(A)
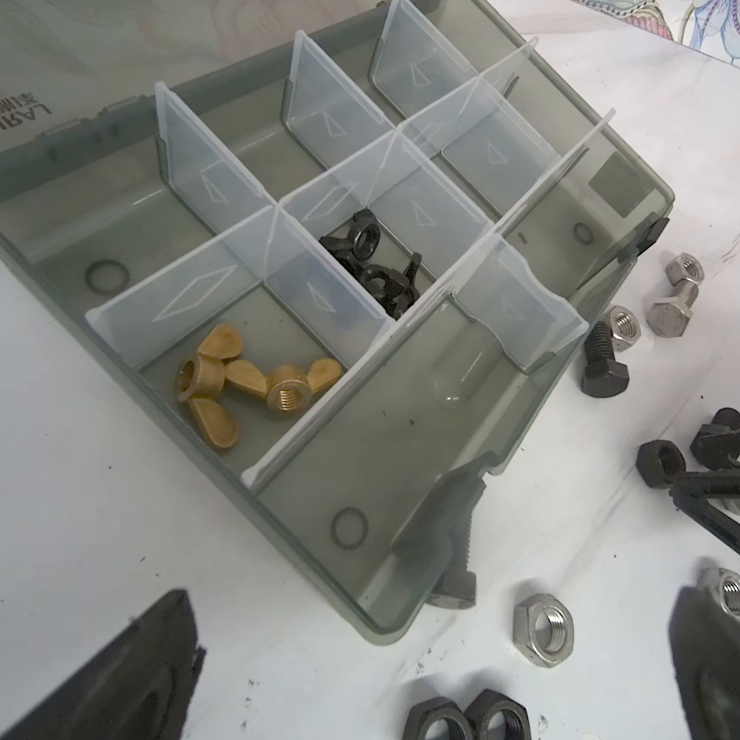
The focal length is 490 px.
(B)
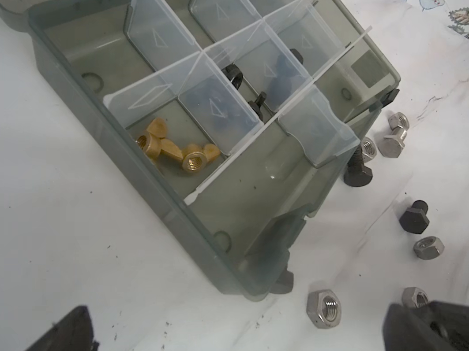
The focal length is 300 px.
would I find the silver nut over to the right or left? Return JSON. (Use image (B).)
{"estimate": "right"}
